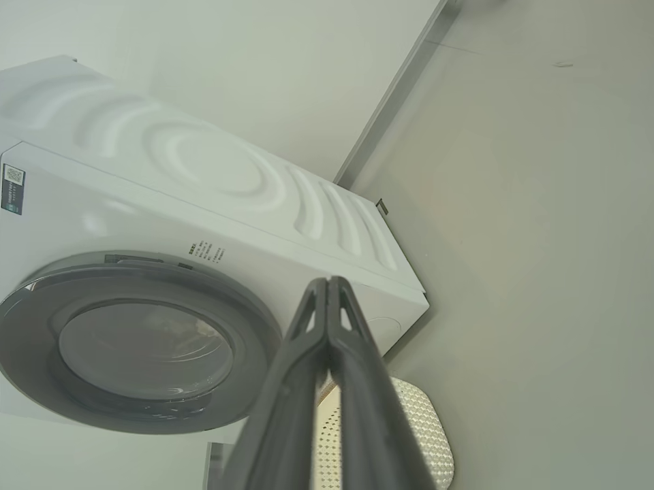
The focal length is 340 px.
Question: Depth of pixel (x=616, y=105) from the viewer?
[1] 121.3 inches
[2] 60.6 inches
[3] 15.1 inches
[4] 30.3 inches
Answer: 3

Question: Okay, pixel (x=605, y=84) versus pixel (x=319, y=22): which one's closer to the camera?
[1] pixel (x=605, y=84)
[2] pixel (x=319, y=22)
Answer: 1

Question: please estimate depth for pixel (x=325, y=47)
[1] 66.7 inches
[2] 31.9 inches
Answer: 2

